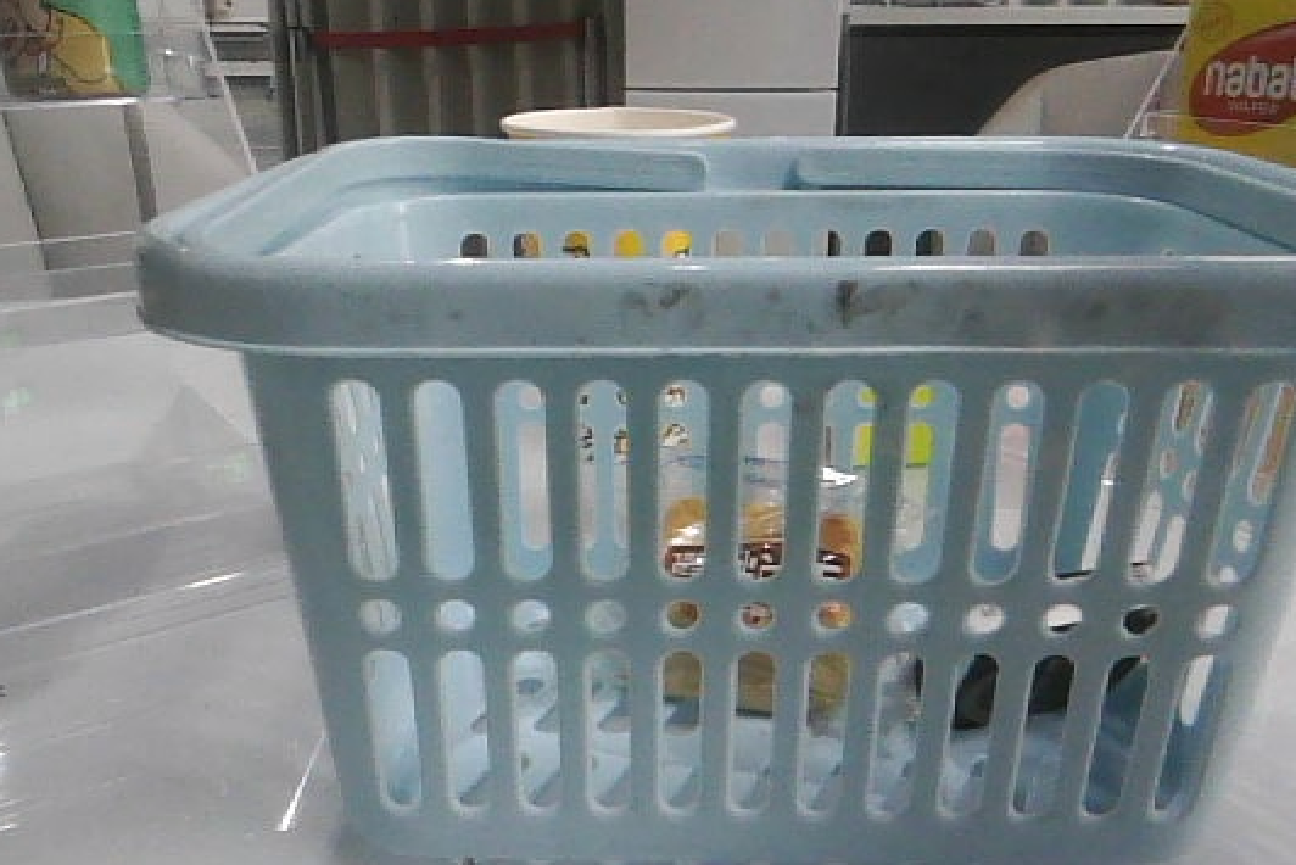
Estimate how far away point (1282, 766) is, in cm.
39.6
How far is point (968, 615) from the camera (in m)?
0.30
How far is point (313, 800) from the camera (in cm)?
38.3
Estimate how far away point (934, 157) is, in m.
0.45
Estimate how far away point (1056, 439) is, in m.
0.28
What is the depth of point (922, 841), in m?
0.33
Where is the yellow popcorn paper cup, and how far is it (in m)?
(610, 123), 0.680 m
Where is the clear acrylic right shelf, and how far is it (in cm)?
(1160, 120), 66.6 cm
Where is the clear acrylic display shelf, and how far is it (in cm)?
(76, 459), 66.4 cm
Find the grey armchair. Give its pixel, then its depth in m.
(1102, 93), 1.628 m
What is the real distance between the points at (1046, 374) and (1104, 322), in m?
0.03
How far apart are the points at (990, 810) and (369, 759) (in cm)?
17.1
